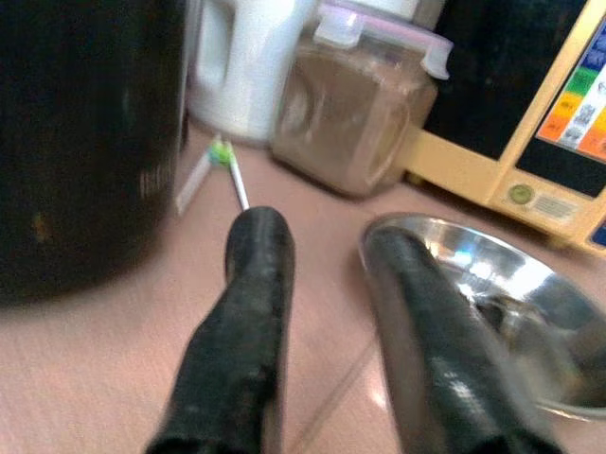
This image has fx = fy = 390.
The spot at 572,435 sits 18.3 cm from the camera.
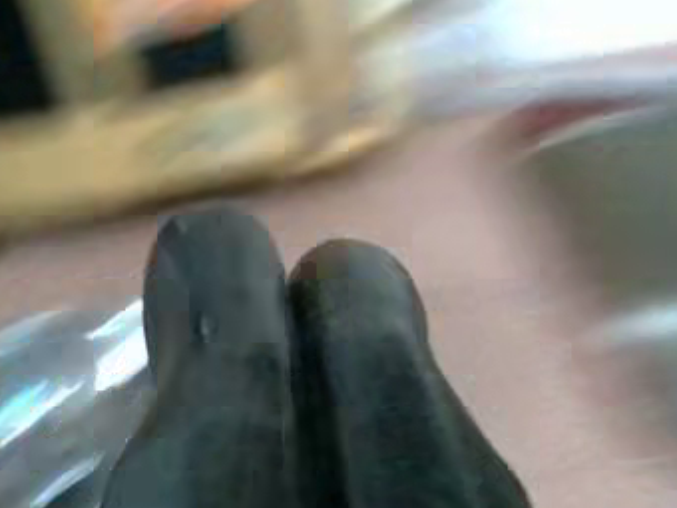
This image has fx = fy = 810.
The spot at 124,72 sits 35.5 cm from the camera.
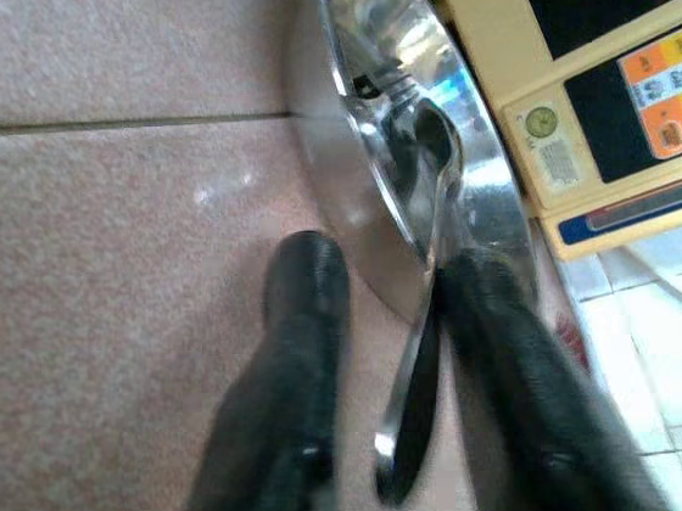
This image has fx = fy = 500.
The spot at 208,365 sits 9.1 cm from the camera.
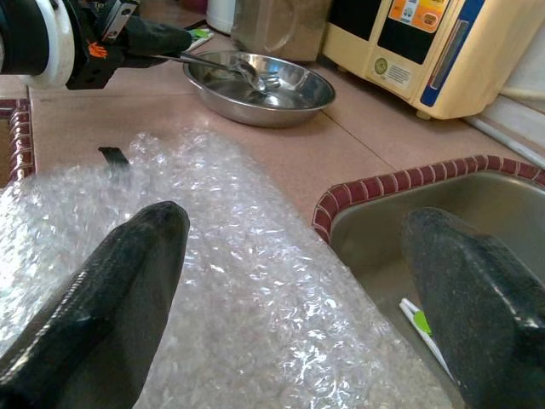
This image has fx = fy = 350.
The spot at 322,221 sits 24.5 cm from the camera.
